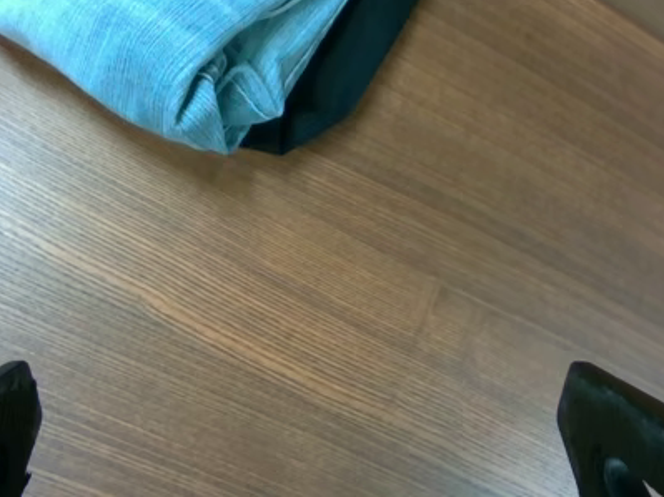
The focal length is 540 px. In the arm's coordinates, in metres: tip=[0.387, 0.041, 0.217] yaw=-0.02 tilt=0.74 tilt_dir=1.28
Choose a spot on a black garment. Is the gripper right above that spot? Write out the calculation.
Black garment: pixel (327, 92)
Spot straight below the gripper: (207, 351)
Gap right in the image ≈ 0.063 m
Gap up in the image ≈ 0.154 m
Image right, in the arm's axes = (cos(yaw), sin(yaw)) = (cos(-0.02), sin(-0.02)) = (1.000, -0.020)
Image up, in the arm's axes = (-sin(yaw), cos(yaw)) = (0.020, 1.000)
Move = gap right × image right + gap up × image up = 0.063 × (1.000, -0.020) + 0.154 × (0.020, 1.000) = (0.066, 0.153) m
New position = tip + move = (0.387, 0.041) + (0.066, 0.153) = (0.453, 0.194) m
Length of the move = √(0.066² + 0.153²) = 0.167 m
Lined up (within 0.02 m)? 0.167 ≥ 0.02, so no
